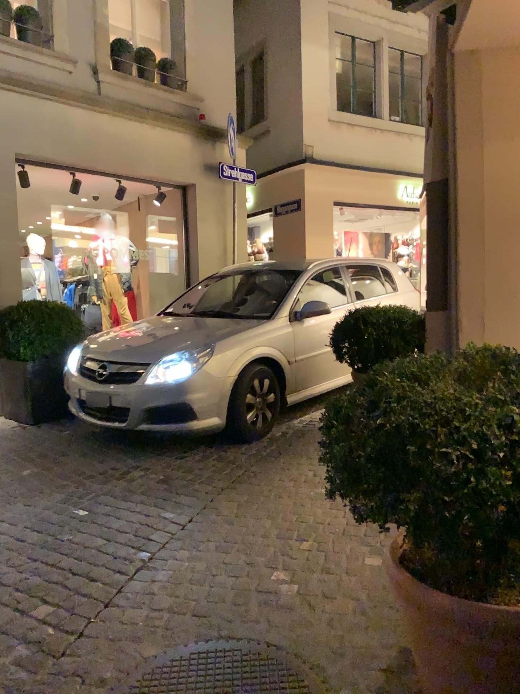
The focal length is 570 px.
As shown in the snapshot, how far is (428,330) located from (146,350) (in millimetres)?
2196

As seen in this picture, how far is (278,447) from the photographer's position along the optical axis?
4.32 metres

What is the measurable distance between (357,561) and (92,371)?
2749 millimetres

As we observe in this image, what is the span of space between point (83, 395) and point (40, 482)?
99 centimetres

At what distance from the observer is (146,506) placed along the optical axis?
3.27m

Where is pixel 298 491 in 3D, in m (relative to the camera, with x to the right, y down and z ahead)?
(0.23, 0.91, 3.44)

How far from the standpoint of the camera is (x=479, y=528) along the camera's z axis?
129cm

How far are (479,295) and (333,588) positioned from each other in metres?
2.65

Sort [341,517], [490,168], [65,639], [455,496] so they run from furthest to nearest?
[490,168], [341,517], [65,639], [455,496]

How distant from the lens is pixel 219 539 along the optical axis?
2848mm

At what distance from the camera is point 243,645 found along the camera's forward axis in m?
2.03

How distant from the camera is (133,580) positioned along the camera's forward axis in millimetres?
2475

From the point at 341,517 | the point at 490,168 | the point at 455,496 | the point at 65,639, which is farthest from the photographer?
the point at 490,168

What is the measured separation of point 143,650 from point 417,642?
100cm

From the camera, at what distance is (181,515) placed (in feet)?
10.3

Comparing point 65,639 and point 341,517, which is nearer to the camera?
point 65,639

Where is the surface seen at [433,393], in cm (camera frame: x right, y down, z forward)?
(42, 13, 139)

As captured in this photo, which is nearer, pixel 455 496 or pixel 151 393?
pixel 455 496

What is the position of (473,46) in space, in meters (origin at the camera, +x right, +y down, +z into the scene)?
(1.54, -2.10, 4.12)

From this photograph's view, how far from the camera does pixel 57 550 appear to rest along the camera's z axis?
9.08 feet

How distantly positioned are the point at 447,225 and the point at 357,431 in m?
3.18

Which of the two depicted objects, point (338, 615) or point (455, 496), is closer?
point (455, 496)

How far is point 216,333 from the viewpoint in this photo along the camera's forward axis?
15.0 feet
